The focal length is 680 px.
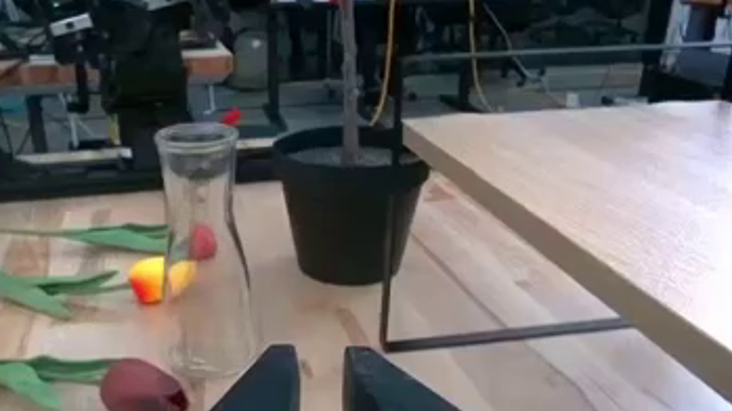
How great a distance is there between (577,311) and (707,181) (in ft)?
0.724

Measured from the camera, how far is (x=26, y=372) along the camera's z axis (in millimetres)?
384

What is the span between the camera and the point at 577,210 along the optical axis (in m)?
0.255

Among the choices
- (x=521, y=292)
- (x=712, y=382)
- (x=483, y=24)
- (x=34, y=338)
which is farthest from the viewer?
(x=483, y=24)

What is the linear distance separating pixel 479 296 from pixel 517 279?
0.045 metres

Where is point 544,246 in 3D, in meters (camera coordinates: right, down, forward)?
(0.060, 0.015, 0.245)

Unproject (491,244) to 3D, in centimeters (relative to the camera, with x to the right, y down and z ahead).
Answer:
(10.5, 3.4, 60.6)

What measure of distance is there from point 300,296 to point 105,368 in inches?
6.09

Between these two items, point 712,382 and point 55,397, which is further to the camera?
point 55,397

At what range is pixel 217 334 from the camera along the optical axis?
1.313 ft

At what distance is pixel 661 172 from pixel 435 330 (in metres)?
0.202

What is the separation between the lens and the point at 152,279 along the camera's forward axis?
480 mm

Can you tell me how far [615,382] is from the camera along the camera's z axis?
1.355ft

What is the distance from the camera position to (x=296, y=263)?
1.793 ft

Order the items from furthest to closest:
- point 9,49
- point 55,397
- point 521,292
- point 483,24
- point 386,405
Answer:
point 483,24
point 9,49
point 521,292
point 55,397
point 386,405

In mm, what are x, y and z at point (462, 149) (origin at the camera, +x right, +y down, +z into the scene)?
(43, -25, 330)

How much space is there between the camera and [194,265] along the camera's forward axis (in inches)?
15.08

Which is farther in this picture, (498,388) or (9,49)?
(9,49)

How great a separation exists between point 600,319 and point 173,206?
0.298 meters

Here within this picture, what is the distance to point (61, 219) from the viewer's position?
634mm

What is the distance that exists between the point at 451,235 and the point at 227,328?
10.95 inches

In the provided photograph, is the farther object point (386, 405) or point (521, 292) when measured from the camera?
point (521, 292)

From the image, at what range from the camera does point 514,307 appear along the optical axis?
19.70 inches
